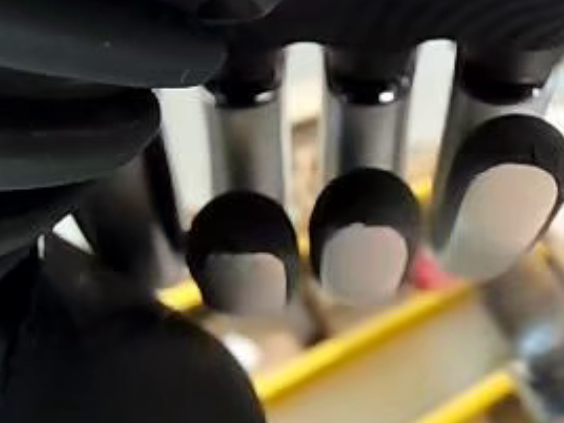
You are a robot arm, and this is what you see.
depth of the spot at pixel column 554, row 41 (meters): 0.094
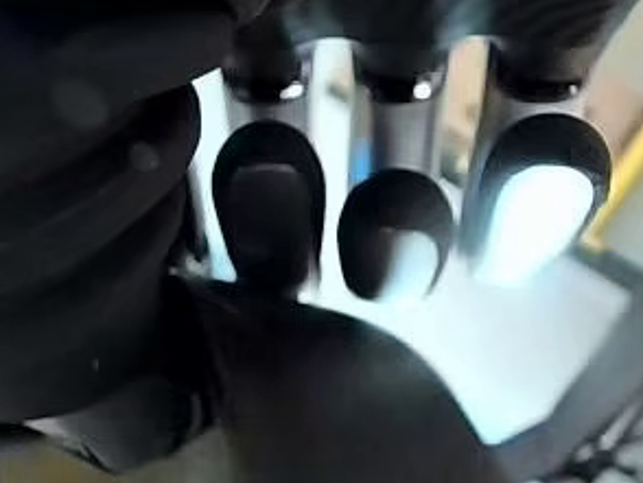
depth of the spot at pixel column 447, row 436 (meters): 0.090
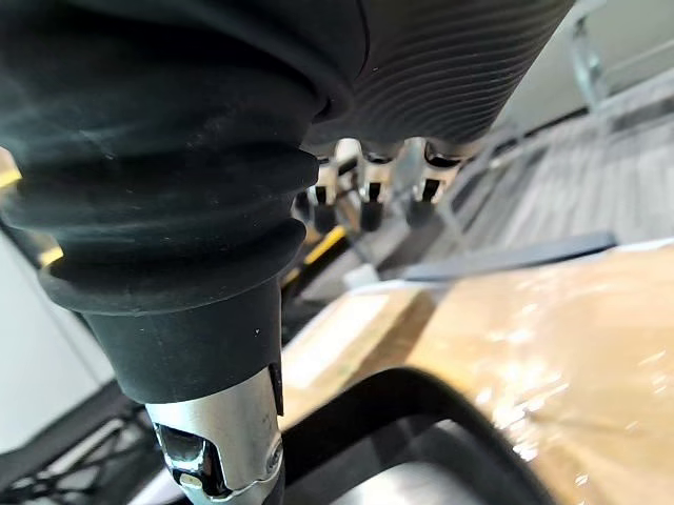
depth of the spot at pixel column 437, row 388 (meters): 0.162
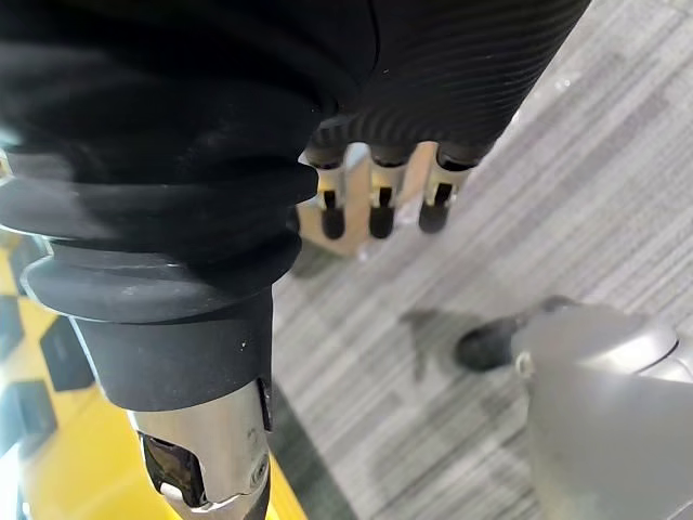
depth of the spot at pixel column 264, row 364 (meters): 0.084
